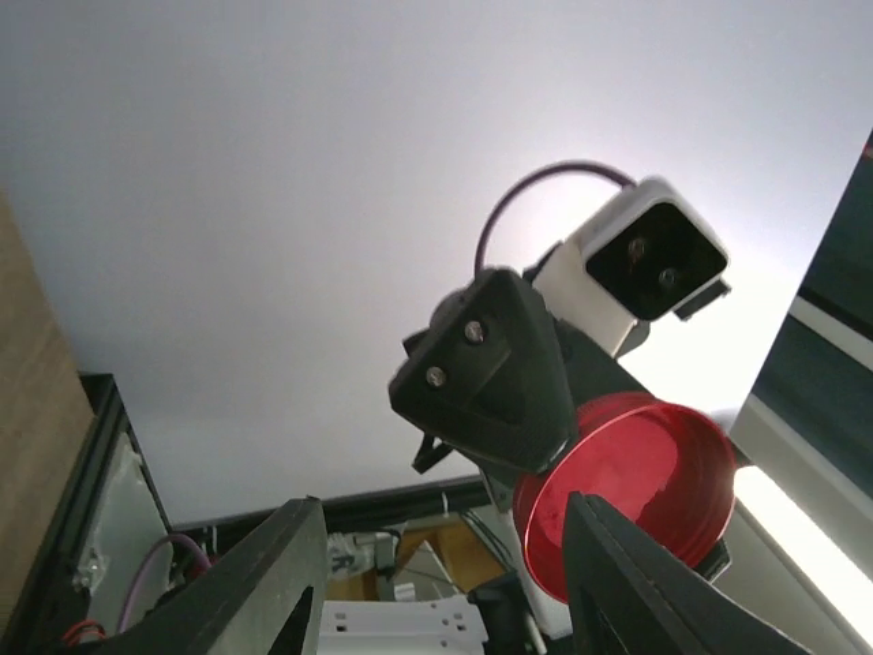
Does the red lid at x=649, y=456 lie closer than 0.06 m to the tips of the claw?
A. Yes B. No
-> B
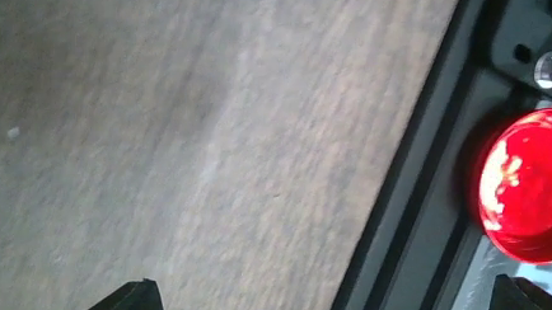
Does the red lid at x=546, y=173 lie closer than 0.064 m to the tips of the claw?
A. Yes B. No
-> B
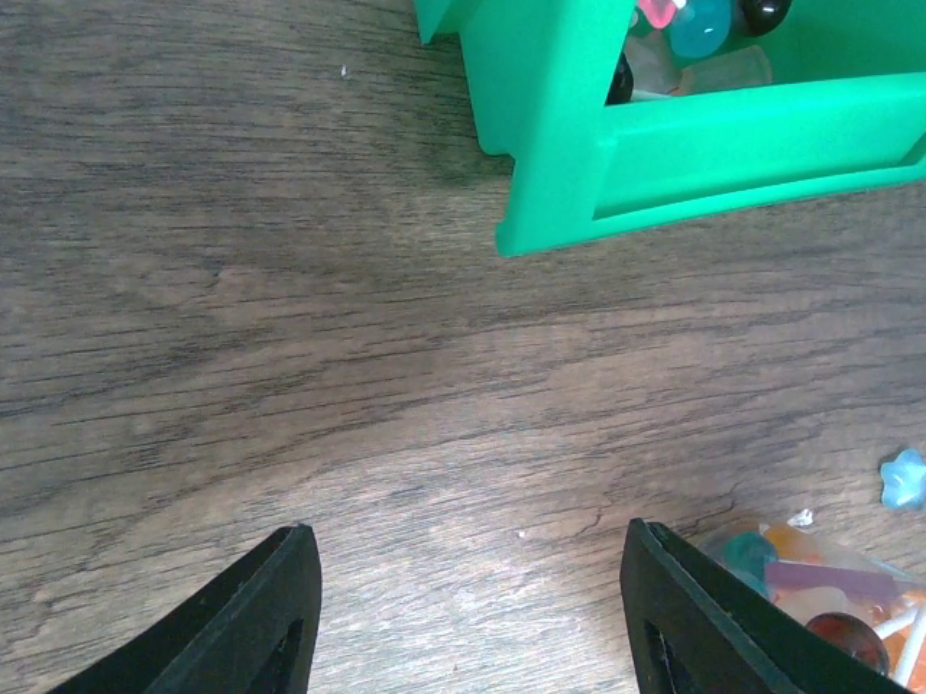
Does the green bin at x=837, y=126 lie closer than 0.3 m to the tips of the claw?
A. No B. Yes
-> B
